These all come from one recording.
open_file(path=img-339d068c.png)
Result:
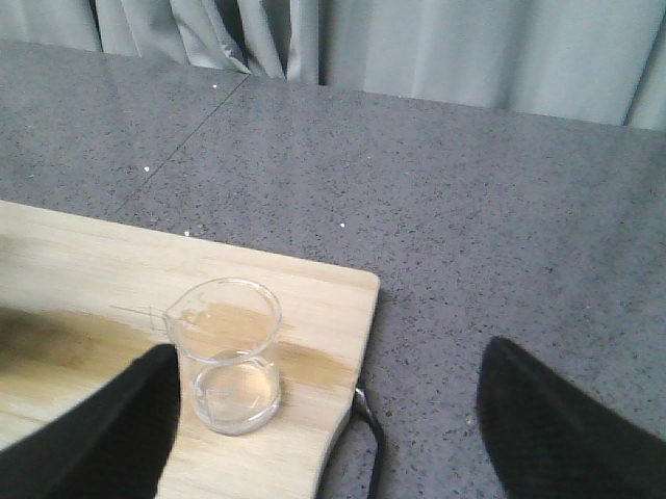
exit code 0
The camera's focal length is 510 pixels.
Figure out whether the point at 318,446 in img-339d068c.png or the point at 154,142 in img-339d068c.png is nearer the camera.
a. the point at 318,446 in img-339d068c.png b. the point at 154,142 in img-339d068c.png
a
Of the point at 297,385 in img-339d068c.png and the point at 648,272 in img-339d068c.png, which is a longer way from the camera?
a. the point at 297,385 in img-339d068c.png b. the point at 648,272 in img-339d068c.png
b
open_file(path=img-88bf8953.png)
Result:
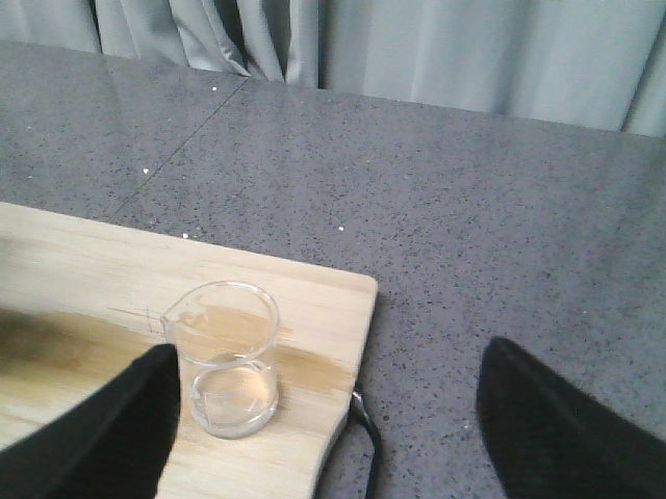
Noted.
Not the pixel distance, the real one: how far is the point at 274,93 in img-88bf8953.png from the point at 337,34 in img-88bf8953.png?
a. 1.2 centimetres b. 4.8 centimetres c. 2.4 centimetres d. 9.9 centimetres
d
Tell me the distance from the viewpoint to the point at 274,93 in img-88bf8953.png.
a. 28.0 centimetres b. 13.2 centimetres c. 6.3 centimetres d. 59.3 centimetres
d
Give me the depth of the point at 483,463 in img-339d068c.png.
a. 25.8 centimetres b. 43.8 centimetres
a
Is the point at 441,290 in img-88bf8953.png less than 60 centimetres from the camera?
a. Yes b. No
a
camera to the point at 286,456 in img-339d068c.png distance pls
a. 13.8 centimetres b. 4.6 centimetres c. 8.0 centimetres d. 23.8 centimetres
d
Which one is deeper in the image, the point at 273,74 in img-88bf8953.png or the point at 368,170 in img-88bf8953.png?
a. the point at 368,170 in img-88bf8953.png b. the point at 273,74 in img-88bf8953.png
b
